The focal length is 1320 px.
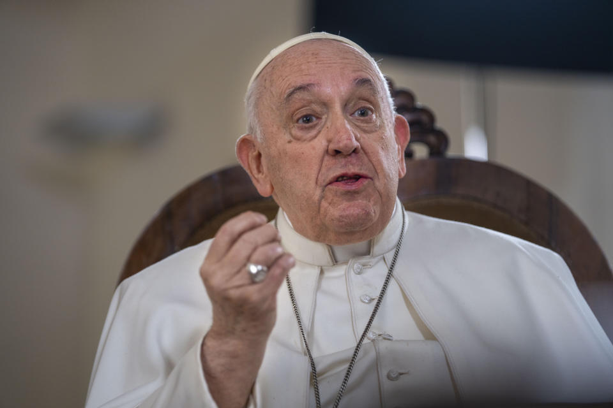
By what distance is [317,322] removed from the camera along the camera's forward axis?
3.77 meters

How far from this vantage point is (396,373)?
3383 mm

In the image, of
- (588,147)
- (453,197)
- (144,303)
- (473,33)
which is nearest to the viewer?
(144,303)

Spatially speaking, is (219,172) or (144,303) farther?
(219,172)

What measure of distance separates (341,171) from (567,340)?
2.71 feet

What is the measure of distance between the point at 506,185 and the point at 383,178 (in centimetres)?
147

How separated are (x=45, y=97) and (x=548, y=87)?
12.0 ft

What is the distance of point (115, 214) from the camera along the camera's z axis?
975 cm

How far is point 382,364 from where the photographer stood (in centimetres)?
342

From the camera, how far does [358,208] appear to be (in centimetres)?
345

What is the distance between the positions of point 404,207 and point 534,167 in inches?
148

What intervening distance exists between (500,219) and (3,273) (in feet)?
15.9

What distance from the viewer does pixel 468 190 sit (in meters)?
5.00

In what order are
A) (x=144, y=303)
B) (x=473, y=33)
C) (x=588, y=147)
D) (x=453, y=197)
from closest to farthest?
(x=144, y=303)
(x=453, y=197)
(x=473, y=33)
(x=588, y=147)

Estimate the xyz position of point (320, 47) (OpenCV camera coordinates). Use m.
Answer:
(0.04, -0.45, 3.78)

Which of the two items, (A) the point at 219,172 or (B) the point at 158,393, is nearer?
(B) the point at 158,393

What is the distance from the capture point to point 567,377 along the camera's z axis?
139 inches

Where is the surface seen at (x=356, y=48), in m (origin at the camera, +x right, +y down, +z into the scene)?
(0.15, -0.47, 3.96)

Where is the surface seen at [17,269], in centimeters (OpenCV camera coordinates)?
(-196, 44, 896)

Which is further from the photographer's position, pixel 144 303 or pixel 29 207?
pixel 29 207

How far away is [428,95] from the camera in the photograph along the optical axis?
28.2 feet

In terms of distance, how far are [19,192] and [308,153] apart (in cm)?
597

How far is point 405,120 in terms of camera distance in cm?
417
